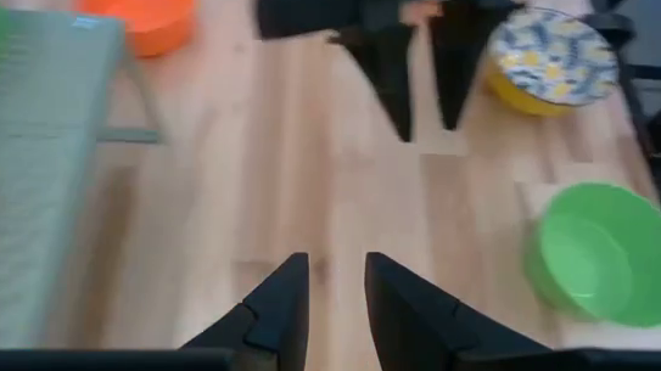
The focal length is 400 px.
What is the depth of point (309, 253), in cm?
33.8
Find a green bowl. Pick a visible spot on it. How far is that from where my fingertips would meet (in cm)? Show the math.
Where the fingertips would meet: at (340, 273), depth: about 11.0 cm
Green bowl: at (608, 262), depth: about 34.4 cm
Ahead = object depth - fingertip depth = 34.4 - 11.0 = 23.4 cm
Right of the fingertips: about 25.9 cm
Down from the fingertips: about 3.2 cm
Distance = sqrt(ahead^2 + right^2 + down^2) = sqrt(23.4^2 + 25.9^2 + 3.2^2) = 35.1 cm
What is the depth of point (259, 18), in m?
0.180
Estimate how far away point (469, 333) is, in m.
0.063
